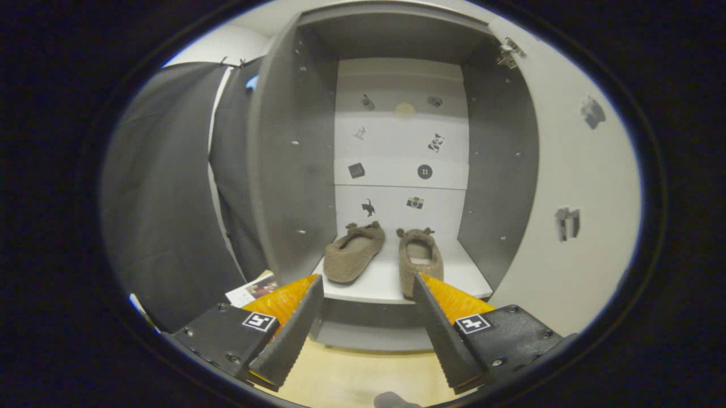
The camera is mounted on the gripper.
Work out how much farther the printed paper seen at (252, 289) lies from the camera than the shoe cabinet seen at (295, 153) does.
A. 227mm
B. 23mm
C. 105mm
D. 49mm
A
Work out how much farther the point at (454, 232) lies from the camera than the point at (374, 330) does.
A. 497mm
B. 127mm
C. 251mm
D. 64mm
B
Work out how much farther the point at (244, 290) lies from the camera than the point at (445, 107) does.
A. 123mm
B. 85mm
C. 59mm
B
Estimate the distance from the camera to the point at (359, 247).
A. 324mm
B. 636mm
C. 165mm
A
